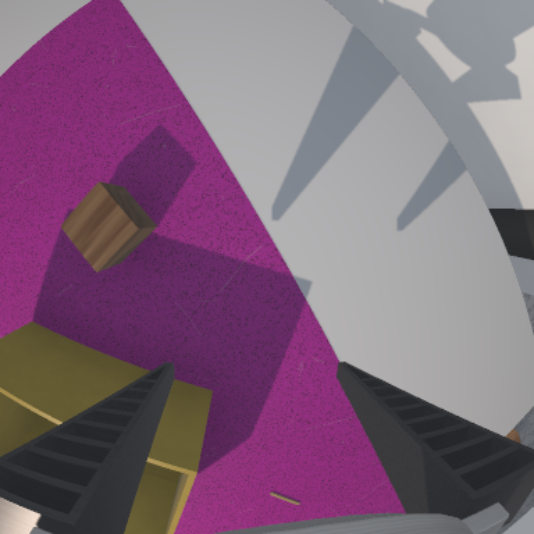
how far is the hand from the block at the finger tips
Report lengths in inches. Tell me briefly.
4.5 in, roughly.

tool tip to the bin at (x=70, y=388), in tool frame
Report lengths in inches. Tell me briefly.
Go 4.5 in left, 1.1 in down and 0.7 in forward.

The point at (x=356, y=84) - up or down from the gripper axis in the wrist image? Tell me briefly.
That's a move up.

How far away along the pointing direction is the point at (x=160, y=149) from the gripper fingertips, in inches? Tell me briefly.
Something like 2.5 in.

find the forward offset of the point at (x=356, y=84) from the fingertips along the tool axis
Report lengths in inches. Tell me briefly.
About 2.3 in along the axis.

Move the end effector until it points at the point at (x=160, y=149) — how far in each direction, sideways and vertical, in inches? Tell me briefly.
The move is 2.4 in left and 4.8 in up.

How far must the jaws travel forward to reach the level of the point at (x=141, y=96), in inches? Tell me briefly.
2.5 in or so.

